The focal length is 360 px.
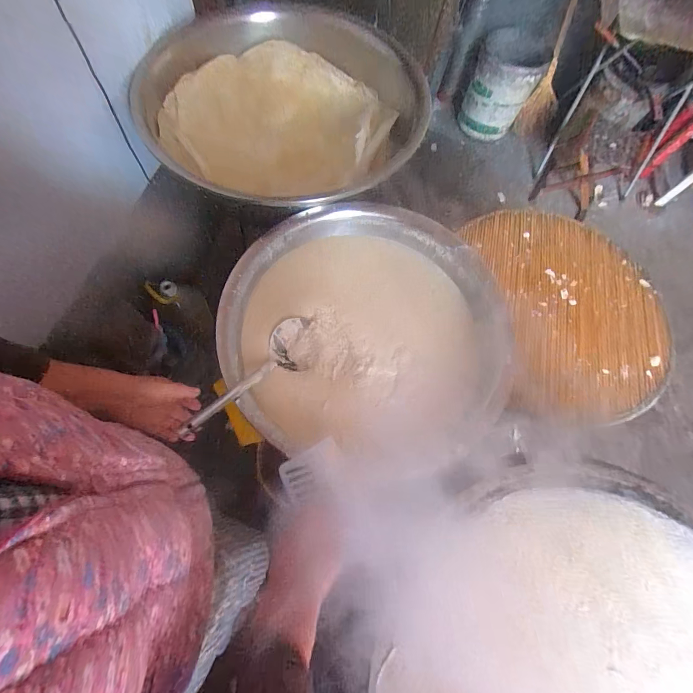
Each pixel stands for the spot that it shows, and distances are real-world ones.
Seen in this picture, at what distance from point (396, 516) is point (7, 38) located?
96.0 cm

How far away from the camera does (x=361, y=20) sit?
39.07 inches

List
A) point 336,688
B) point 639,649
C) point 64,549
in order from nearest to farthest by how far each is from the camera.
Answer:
point 64,549
point 336,688
point 639,649

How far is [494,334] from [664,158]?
1.807m

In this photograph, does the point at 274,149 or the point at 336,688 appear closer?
the point at 336,688

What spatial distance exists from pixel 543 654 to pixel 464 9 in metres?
2.083

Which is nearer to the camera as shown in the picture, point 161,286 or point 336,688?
point 336,688

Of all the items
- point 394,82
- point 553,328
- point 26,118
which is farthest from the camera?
point 394,82

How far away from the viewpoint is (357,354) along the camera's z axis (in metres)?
0.745

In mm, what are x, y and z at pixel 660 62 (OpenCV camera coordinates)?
(1217, -1116, 1437)

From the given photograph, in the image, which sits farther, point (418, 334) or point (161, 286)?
point (161, 286)

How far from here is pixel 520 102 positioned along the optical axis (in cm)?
171.3

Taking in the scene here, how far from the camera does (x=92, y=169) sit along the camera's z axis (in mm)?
723

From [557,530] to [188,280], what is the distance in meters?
1.071

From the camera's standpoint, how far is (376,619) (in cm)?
49.7

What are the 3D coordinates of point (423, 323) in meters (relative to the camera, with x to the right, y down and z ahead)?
(0.156, -0.053, 0.769)

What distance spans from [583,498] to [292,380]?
502 millimetres

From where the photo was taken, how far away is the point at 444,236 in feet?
2.567

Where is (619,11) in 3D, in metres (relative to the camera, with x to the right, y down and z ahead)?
(1.010, -1.257, 1.351)

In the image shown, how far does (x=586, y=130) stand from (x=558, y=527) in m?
1.918

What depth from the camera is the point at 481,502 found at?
57.3 centimetres

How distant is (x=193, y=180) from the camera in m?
0.678

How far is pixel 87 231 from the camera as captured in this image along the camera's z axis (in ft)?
2.777
